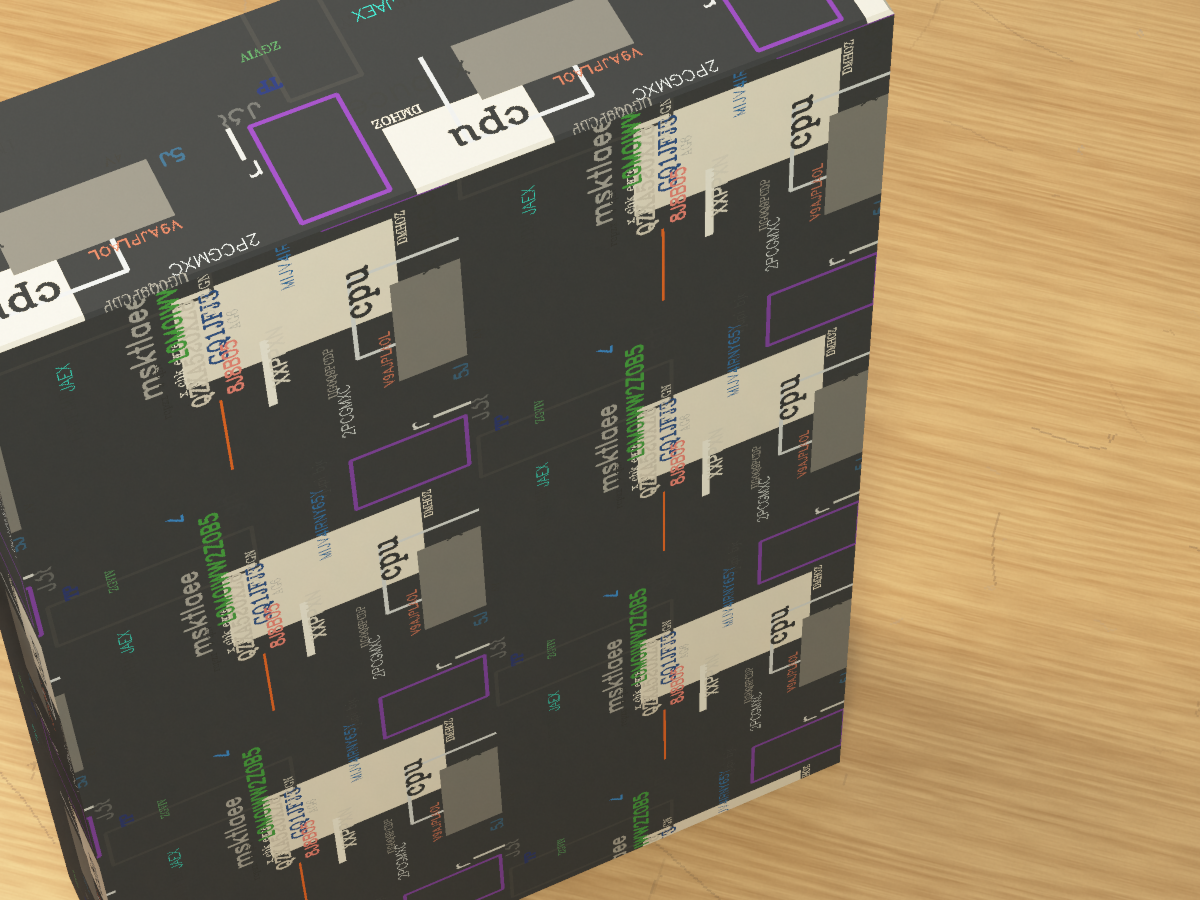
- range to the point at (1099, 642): 101.5 cm.
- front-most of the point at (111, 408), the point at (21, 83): The point at (111, 408).
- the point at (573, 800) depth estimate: 94.5 cm.
